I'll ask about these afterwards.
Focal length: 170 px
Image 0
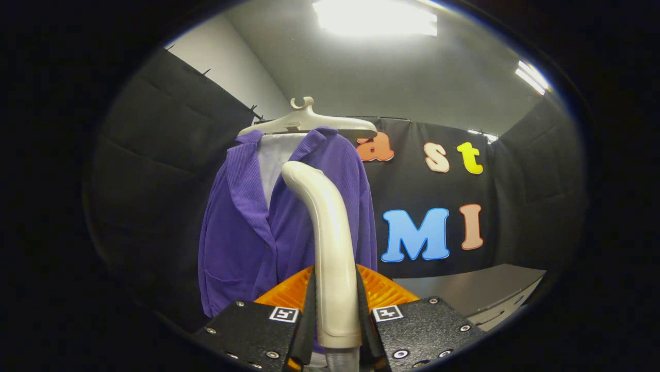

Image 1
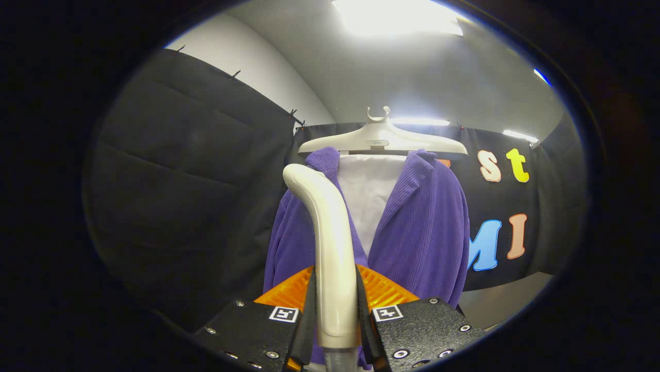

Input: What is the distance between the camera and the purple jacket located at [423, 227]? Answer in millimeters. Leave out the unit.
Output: 218
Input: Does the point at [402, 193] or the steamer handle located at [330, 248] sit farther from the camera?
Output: point at [402, 193]
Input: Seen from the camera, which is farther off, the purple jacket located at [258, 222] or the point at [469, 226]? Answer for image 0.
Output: point at [469, 226]
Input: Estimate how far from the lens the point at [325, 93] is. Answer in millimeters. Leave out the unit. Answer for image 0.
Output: 2188
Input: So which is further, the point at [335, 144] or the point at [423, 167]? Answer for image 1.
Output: point at [335, 144]
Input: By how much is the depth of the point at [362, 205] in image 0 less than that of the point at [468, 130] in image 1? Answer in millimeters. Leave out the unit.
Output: 486
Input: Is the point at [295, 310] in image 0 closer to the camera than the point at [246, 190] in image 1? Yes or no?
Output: yes
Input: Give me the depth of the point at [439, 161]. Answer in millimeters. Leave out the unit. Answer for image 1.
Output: 259
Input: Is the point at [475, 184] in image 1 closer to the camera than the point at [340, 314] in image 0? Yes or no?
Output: no
